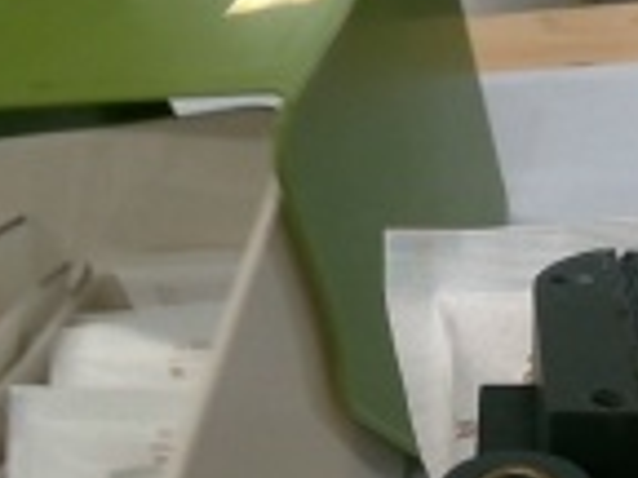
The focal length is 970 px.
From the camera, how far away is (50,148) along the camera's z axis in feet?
0.80

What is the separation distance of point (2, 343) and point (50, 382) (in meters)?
0.01

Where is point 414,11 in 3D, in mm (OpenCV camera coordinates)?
(26, -61, 262)

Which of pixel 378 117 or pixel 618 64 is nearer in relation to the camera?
pixel 378 117

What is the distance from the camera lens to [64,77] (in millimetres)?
233

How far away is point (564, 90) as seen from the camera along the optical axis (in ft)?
1.34

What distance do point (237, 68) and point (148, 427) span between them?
0.08 m

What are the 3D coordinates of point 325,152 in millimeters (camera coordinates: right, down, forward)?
(2, -18, 207)

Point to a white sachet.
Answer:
(489, 294)

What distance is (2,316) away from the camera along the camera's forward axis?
25.7cm

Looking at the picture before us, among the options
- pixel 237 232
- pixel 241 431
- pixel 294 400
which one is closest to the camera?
pixel 241 431

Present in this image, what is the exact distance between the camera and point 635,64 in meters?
0.44

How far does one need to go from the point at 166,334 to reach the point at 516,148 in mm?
192

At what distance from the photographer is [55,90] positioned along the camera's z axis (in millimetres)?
228

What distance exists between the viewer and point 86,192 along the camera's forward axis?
0.815 ft

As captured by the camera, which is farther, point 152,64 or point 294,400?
point 152,64

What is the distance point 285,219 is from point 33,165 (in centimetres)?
8.0

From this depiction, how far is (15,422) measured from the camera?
21.6 cm
